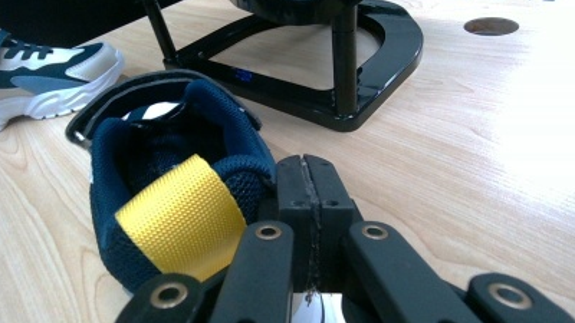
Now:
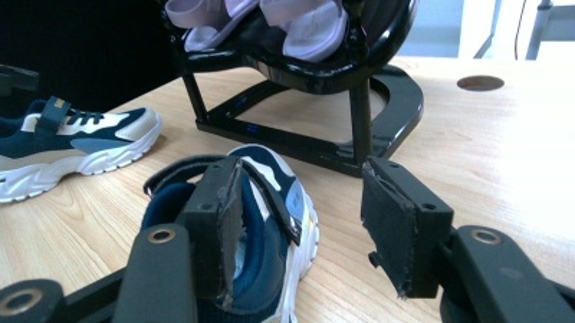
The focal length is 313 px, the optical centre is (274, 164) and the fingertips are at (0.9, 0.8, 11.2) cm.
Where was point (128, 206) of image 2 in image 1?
[78, 155]
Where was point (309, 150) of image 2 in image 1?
[287, 97]
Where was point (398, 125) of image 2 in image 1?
[391, 72]
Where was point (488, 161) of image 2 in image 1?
[489, 117]
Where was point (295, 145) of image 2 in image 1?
[271, 92]
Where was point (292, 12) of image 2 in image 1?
out of view
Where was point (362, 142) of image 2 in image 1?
[345, 89]
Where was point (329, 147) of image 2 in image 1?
[309, 94]
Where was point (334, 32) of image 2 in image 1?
out of view
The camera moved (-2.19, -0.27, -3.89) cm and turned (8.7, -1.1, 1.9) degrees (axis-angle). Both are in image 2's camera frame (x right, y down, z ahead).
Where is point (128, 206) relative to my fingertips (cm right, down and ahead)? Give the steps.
Match in image 1: (78, 155)
Lens distortion: small
Without the rotation = (78, 155) rotated by (-8.7, 1.1, -1.9) degrees = (85, 209)
Shift in x = 85 − 128 = -43 px
Pixels from centre = 85 − 274 = -189 px
Depth = (focal length × move right − pixels from centre × move ahead) ÷ shift = (313 × (-2.19) − (-189) × (-3.89)) ÷ (-43) = (-685.47 − 735.21) ÷ (-43) = -1420.68 ÷ (-43) = 33.0 cm
Right of the camera = (x − centre x) × depth ÷ focal length = (128 − 274) × 33.0 ÷ 313 = -15.4 cm
Down from the camera = (y − centre y) × depth ÷ focal length = (206 − 164) × 33.0 ÷ 313 = 4.4 cm
From the fingertips = (right, down, depth) − fingertips = (-15.4, 4.4, 33.0) − (0.9, 0.8, 11.2) = (-16.3, 3.6, 21.8) cm
Between the fingers? no
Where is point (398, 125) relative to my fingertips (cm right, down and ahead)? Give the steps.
Match in image 1: (391, 72)
Lens distortion: small
Without the rotation = (391, 72) rotated by (-8.7, 1.1, -1.9) degrees = (392, 118)
Shift in y = 118 − 125 = -7 px, too small to triangulate
Depth ≈ 32.2 cm
Right of the camera = (x − centre x) × depth ÷ focal length = (398 − 274) × 32.2 ÷ 313 = 12.8 cm
Down from the camera = (y − centre y) × depth ÷ focal length = (125 − 164) × 32.2 ÷ 313 = -4.0 cm
From the fingertips = (right, down, depth) − fingertips = (12.8, -4.0, 32.2) − (0.9, 0.8, 11.2) = (11.9, -4.8, 21.0) cm
Between the fingers? no
